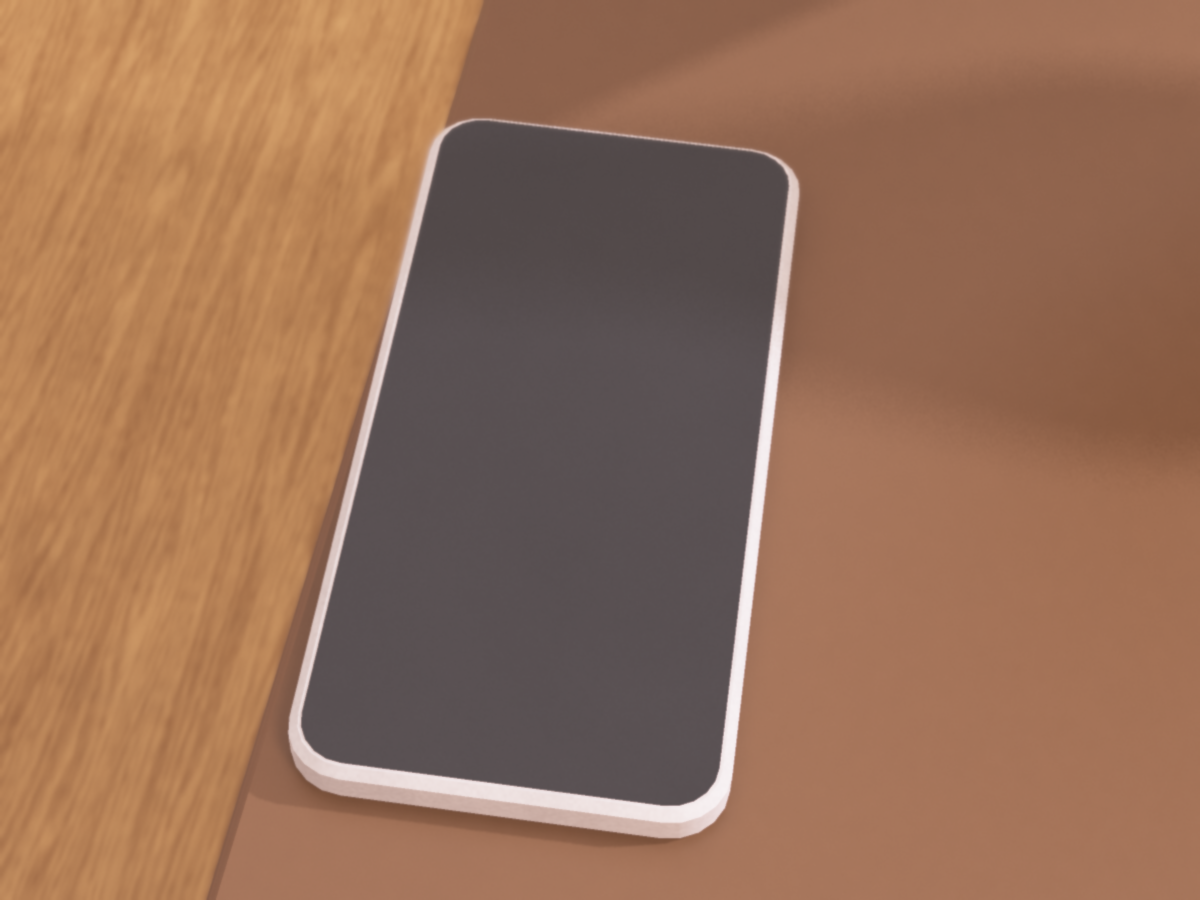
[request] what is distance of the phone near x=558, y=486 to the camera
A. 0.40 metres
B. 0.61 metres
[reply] A
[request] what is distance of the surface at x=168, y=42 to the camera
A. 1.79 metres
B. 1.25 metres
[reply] A
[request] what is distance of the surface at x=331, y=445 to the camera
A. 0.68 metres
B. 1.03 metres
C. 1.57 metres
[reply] C
